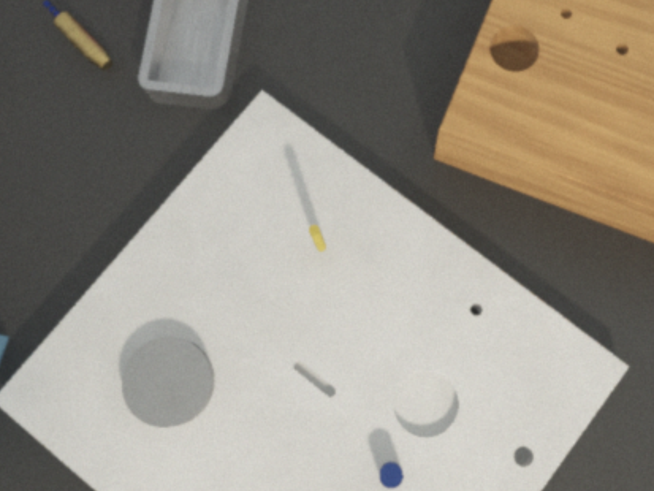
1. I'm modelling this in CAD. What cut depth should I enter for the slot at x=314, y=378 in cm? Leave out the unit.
0.5
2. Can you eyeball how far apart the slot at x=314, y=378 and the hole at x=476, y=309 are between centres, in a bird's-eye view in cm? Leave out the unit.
8.0
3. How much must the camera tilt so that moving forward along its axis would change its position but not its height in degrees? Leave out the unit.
77
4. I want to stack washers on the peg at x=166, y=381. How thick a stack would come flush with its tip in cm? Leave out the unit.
0.7
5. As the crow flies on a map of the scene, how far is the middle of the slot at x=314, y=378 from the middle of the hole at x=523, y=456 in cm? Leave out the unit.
9.9
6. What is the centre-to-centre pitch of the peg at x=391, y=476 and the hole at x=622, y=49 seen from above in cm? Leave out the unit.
21.6
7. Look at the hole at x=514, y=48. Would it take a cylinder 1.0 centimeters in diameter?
Yes
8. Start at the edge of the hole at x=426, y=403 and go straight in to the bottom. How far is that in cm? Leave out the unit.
0.5
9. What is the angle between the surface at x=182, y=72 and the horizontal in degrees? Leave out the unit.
0
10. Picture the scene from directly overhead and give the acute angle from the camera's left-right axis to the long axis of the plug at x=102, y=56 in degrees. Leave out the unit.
46
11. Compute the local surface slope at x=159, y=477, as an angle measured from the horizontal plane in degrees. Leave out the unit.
0
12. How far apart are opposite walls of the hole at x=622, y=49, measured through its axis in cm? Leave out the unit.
0.6
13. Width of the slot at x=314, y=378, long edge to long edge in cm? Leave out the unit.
0.5
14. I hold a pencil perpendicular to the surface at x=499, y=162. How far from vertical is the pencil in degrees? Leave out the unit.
90
